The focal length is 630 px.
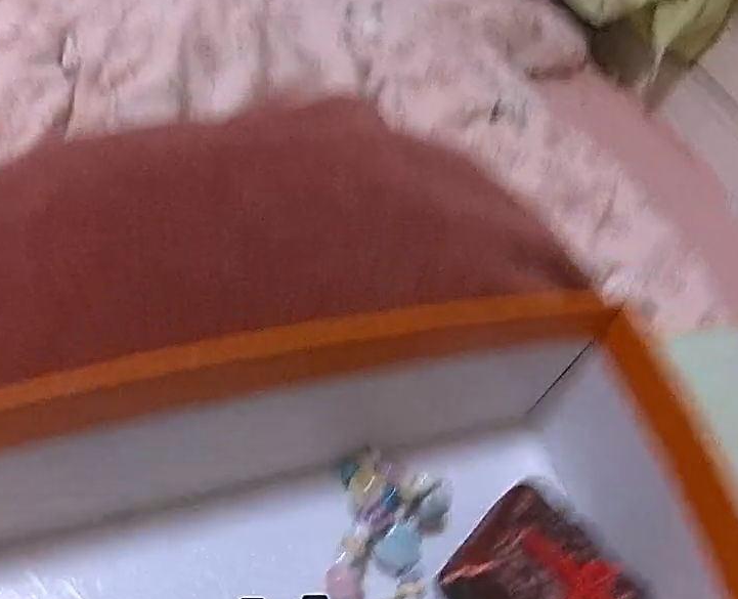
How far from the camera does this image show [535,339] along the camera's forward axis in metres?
0.169

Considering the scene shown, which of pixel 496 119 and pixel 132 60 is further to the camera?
pixel 496 119

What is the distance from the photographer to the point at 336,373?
0.145 m

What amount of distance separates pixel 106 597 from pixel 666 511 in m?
0.153

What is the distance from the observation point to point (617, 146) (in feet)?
2.614

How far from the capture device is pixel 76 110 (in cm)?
41.4

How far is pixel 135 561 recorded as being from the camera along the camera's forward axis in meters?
0.146

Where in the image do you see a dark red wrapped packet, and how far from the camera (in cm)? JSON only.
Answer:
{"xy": [549, 589], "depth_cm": 14.6}

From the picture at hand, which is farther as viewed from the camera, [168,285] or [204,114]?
[204,114]

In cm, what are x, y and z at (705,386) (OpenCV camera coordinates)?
(15.8, 3.1, 26.4)

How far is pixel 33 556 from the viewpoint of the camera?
13.8 cm

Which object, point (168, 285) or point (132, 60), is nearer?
point (168, 285)

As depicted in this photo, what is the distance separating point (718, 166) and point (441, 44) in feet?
1.667

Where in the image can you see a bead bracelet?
(385, 548)

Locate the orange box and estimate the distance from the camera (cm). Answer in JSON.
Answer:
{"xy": [707, 476], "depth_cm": 14.3}

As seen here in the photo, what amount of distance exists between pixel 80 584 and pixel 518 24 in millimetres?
870

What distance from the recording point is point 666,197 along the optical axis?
75.2 cm

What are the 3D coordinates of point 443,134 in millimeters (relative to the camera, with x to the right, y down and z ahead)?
(71, -155, 576)

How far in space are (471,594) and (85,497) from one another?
10.4cm

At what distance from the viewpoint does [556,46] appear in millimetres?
870
